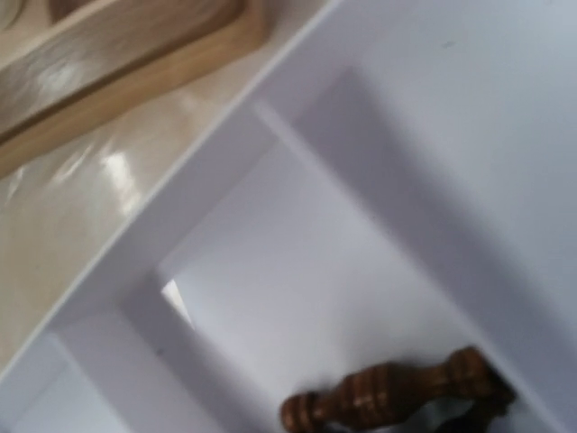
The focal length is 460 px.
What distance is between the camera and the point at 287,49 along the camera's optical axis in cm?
9.1

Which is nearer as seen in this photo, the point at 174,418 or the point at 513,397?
the point at 513,397

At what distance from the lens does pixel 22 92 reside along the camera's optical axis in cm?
12.1

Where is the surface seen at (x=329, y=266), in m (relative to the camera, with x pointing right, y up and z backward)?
(0.012, -0.014, -0.125)

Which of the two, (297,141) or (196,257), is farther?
(196,257)

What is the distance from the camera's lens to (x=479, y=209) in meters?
0.115

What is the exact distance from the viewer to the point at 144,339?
0.141 metres

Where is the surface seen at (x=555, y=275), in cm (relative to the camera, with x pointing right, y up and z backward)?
(7.2, -1.5, -11.0)

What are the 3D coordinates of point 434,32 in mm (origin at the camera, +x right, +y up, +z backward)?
(41, 50, -116)

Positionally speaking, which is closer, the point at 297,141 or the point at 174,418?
the point at 297,141

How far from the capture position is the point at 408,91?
0.388 feet

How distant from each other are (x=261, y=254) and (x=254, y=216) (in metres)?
0.011

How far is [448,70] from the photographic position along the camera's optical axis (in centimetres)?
11.5

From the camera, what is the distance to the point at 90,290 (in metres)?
0.114

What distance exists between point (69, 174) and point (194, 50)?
0.214 ft

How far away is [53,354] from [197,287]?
0.164 feet

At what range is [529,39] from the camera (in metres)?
0.110

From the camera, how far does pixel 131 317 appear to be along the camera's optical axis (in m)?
0.142

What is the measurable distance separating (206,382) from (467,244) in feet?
0.285

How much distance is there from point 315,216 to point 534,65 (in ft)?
0.237
